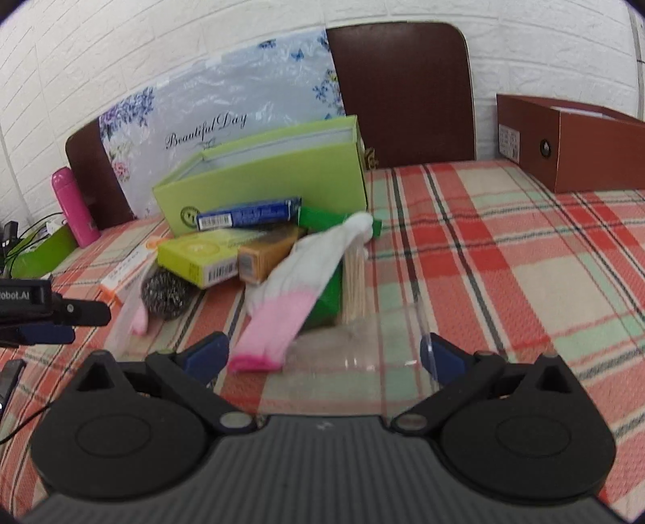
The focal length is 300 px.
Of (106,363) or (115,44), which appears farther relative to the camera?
(115,44)

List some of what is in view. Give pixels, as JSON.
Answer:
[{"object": "clear container", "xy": [363, 343]}, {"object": "brown box", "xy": [573, 141]}]

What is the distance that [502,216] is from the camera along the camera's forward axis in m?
0.287

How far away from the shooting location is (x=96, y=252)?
0.461 metres

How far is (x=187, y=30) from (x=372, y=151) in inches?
15.66

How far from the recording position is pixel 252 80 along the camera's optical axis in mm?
401

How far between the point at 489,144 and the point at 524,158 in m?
0.107

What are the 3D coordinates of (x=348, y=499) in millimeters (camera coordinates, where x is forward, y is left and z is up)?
(36, -4, -38)

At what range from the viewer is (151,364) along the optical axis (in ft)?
0.244

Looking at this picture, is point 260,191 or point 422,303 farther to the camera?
point 260,191

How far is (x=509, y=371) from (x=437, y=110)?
17.31 inches

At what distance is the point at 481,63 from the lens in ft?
1.185

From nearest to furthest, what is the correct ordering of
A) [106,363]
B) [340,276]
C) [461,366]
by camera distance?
[106,363], [461,366], [340,276]

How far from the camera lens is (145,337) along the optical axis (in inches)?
9.79

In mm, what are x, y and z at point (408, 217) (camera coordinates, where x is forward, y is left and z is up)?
(326, -97, 49)

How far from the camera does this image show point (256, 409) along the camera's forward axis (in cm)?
17.3

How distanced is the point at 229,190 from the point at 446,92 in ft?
1.159

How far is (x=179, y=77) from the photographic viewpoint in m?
0.397
